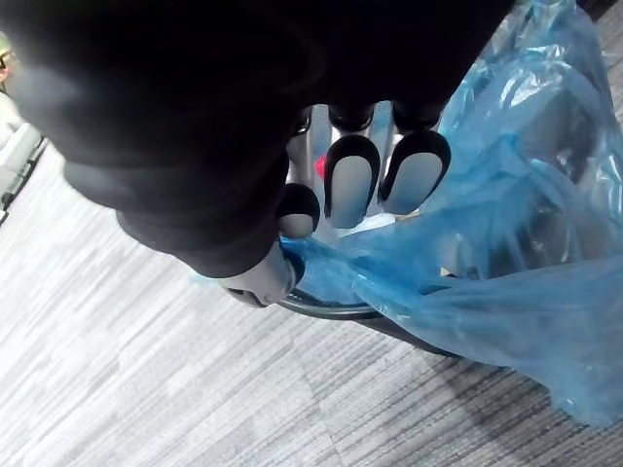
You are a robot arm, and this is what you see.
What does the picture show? A black robotic hand with grey fingertips reaches over a dark bin lined with a translucent blue plastic bag, on a grey striped floor.
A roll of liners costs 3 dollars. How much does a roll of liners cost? 3 dollars
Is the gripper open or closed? The hand looks partly closed, with its fingers curled over the blue plastic.
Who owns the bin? Can't tell from the photo.
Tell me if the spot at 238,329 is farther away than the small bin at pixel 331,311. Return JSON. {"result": true}
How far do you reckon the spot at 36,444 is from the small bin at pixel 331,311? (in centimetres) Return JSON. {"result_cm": 118.4}
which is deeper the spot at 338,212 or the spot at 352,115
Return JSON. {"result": "spot at 338,212"}
